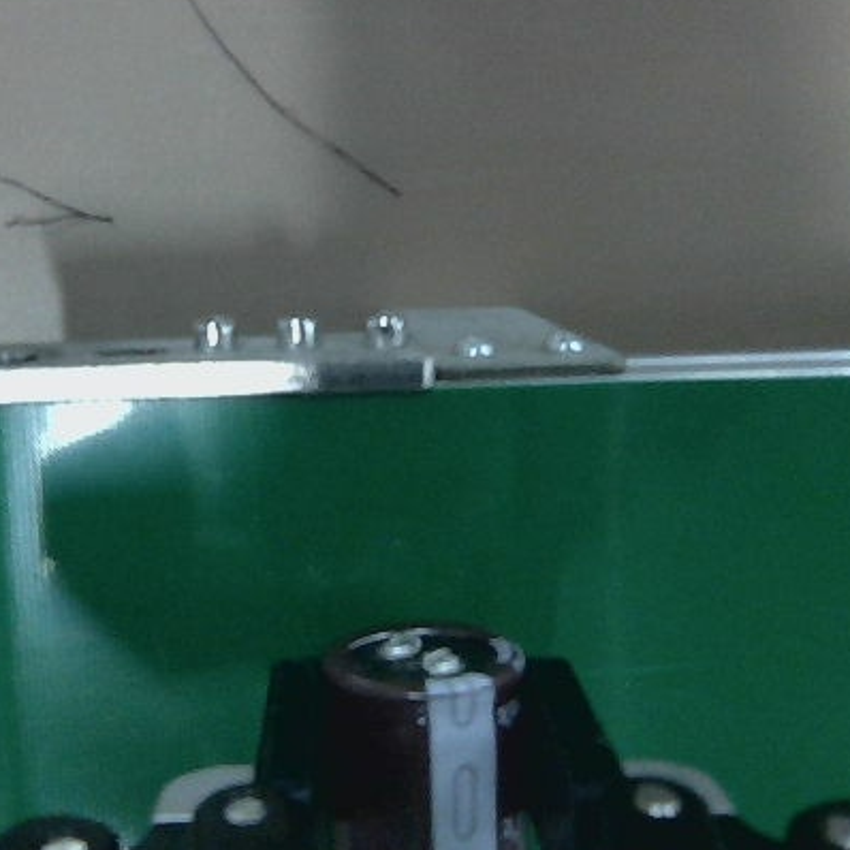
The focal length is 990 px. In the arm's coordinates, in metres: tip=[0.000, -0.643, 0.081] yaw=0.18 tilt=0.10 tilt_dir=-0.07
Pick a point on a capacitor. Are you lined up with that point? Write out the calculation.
Capacitor: pixel (423, 772)
Going straight down, the gripper lands at: (417, 719)
Offset right in the picture ≈ -0.004 m
Offset up in the picture ≈ 0.005 m (as if seen from straight overhead; perspective puts the point's pixel below the landing spot)
Picture right, in the arm's axes = (cos(yaw), sin(yaw)) = (cos(0.18), sin(0.18)) = (0.984, 0.179)
Picture up, in the arm's axes = (-sin(yaw), cos(yaw)) = (-0.179, 0.984)
Move = offset right × picture right + offset up × picture up = -0.004 × (0.984, 0.179) + 0.005 × (-0.179, 0.984) = (-0.005, 0.004) m
New position = tip + move = (0.000, -0.643) + (-0.005, 0.004) = (-0.005, -0.639) m
Length of the move = √((-0.005)² + 0.004²) = 0.006 m
Lined up (within 0.02 m)? 0.006 < 0.02, so yes
